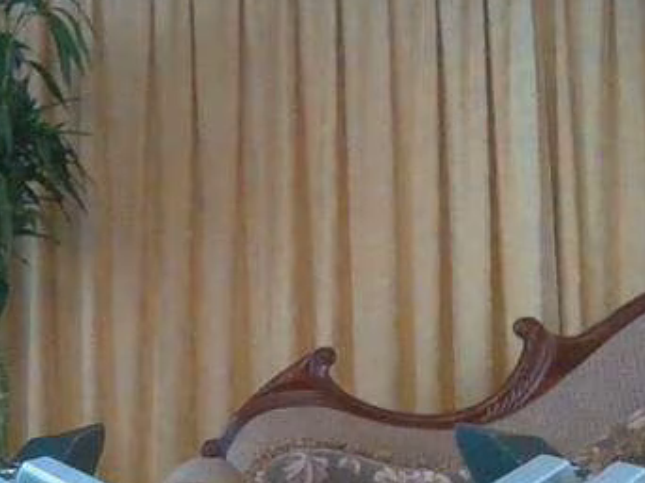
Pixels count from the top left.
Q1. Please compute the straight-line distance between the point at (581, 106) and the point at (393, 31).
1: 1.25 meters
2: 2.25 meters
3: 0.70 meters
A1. 3

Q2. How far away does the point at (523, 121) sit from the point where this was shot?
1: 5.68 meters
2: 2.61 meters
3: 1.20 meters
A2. 2

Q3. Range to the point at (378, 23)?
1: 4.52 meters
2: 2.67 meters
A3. 2

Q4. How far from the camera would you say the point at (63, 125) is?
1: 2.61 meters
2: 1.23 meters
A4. 1

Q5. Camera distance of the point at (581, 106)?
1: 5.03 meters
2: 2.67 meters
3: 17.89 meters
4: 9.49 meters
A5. 2

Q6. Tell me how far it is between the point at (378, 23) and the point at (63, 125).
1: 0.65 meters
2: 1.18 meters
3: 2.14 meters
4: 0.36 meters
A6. 2

